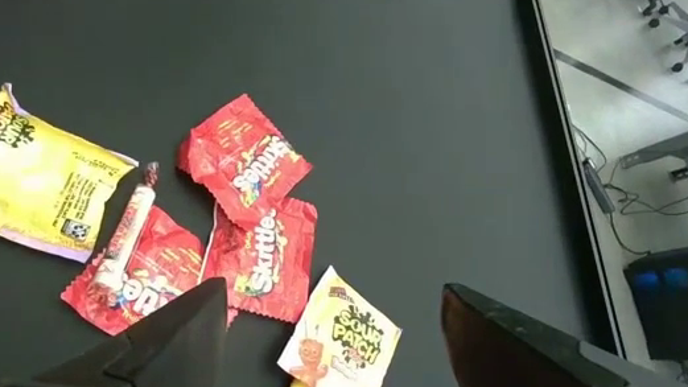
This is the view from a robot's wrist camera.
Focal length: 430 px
Suppose someone rolled the red packet at (x=238, y=159) directly at the yellow Sour Patch packet at (x=27, y=194). Would it head toward the left or right of the photo? Left.
Would a robot that believes the yellow Sour Patch packet at (x=27, y=194) is further left than the red packet at (x=238, y=159) in this view be mistaken? No.
